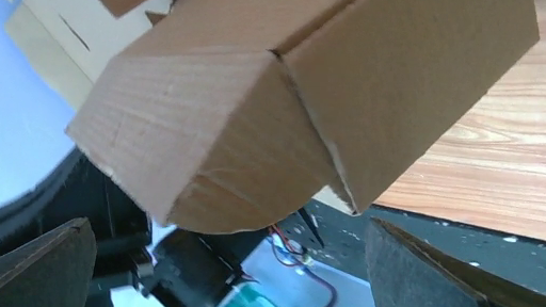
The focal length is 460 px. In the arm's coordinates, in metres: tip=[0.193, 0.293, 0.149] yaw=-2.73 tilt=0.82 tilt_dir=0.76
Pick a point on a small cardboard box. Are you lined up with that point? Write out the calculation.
Small cardboard box: at (302, 79)
Where the gripper would land if lowered vertically: (447, 4)
Error right in the image ≈ 0.003 m
Error up in the image ≈ 0.052 m (measured parallel to the ground, though from here the point appears below the landing spot)
Image right, in the arm's axes = (cos(yaw), sin(yaw)) = (cos(-2.73), sin(-2.73)) = (-0.916, -0.400)
Image up, in the arm's axes = (-sin(yaw), cos(yaw)) = (0.400, -0.916)
Move = error right · image right + error up · image up = 0.003 · (-0.916, -0.400) + 0.052 · (0.400, -0.916) = (0.018, -0.049) m
New position = tip + move = (0.193, 0.293) + (0.018, -0.049) = (0.211, 0.244) m
Length of the move = √(0.018² + (-0.049)²) = 0.052 m
Lined up (within 0.02 m)? 0.052 ≥ 0.02, so no
